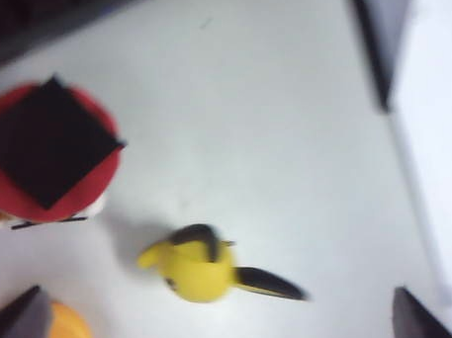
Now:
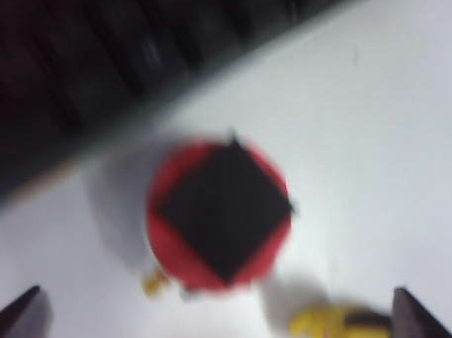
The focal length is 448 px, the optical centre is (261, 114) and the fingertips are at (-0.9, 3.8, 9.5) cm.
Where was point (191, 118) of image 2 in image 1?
[30, 72]
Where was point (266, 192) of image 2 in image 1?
[89, 127]
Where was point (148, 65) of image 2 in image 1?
out of view
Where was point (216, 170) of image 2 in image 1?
[34, 105]
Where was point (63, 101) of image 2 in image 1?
out of view
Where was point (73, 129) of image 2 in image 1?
out of view
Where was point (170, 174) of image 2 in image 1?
out of view
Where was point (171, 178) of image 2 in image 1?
out of view
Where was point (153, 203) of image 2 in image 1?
out of view
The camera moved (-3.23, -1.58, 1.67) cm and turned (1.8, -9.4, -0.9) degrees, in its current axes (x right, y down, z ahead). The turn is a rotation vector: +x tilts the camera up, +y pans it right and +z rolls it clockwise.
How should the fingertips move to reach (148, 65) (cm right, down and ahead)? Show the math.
Match in image 1: out of view, so can't triangulate
Depth by eye ≈ 15.8 cm
Right of the camera = (x - centre x) · depth / focal length = (148 - 261) · 15.8 / 448 = -4.0 cm
Down from the camera = (y - centre y) · depth / focal length = (65 - 114) · 15.8 / 448 = -1.7 cm
From the fingertips = (right, down, depth) - fingertips = (-4.0, -1.7, 15.8) - (-0.9, 3.8, 9.5) = (-3.1, -5.5, 6.3) cm
Would the fingertips close on that exact spot? no
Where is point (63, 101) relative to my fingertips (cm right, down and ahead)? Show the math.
Match in image 1: out of view, so can't triangulate
Depth by eye ≈ 14.6 cm
Right of the camera = (x - centre x) · depth / focal length = (63 - 261) · 14.6 / 448 = -6.5 cm
Down from the camera = (y - centre y) · depth / focal length = (101 - 114) · 14.6 / 448 = -0.4 cm
From the fingertips = (right, down, depth) - fingertips = (-6.5, -0.4, 14.6) - (-0.9, 3.8, 9.5) = (-5.6, -4.2, 5.1) cm
Would the fingertips close on that exact spot? no
